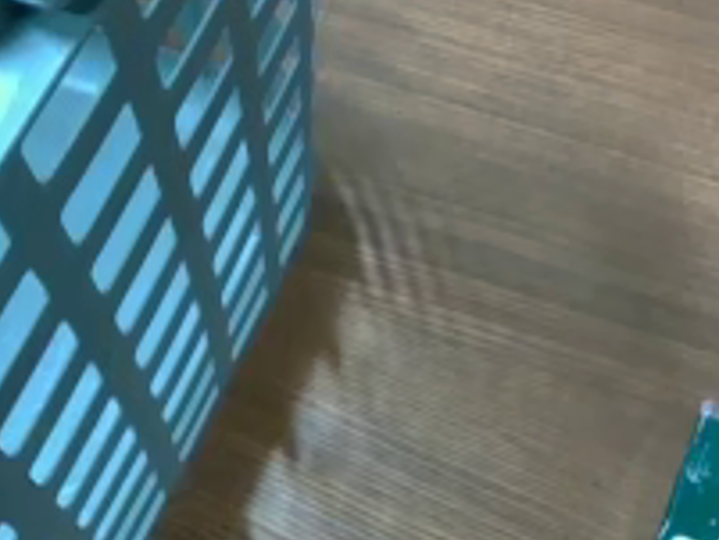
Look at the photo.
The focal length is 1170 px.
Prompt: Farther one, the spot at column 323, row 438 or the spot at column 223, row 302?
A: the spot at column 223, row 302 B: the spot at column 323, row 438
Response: B

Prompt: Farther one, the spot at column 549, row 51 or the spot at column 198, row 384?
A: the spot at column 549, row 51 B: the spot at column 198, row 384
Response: A

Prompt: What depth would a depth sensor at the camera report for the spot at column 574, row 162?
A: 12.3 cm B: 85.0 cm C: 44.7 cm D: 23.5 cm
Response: C

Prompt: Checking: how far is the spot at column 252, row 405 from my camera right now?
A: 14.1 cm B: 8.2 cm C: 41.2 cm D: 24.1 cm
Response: C

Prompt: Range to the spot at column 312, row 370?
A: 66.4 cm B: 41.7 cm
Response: B

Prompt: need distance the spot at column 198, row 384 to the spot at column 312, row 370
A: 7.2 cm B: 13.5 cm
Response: A

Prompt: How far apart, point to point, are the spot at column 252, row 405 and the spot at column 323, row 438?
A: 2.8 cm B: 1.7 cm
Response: A

